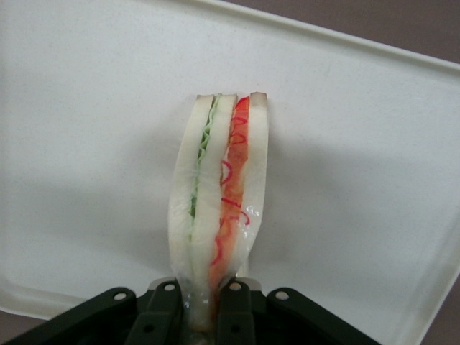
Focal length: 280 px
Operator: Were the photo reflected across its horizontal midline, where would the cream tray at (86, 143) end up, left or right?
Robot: left
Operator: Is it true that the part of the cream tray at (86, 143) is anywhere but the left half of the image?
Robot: no
